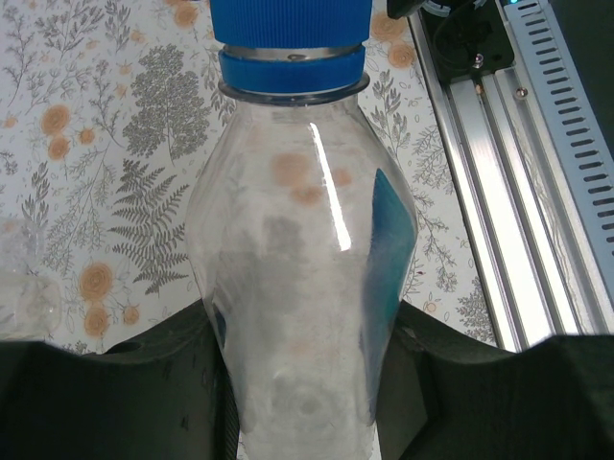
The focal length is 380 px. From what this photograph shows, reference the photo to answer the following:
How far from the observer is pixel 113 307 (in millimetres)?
381

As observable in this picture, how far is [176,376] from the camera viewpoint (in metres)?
0.07

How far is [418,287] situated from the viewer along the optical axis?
329mm

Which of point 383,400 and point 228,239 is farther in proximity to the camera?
point 383,400

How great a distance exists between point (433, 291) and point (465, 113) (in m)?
0.17

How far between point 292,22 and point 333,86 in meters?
0.01

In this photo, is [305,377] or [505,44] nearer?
[305,377]

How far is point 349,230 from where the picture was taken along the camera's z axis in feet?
0.25

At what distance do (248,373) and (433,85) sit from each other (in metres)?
0.36

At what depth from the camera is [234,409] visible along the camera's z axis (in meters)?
0.11

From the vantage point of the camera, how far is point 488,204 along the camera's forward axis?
1.095ft

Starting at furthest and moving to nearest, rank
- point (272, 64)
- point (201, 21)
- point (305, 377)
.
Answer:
point (201, 21) > point (305, 377) > point (272, 64)

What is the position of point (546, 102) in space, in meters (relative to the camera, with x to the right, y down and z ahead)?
(0.225, -0.119, 0.344)

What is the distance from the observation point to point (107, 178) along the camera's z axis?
0.42 metres

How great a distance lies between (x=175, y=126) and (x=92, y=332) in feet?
0.77

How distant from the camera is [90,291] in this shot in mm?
390

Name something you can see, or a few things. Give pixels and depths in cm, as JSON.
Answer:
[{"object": "bottle", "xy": [297, 269], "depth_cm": 7.5}]

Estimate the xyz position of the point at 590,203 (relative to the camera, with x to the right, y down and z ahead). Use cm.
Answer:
(24.5, -2.3, 31.8)
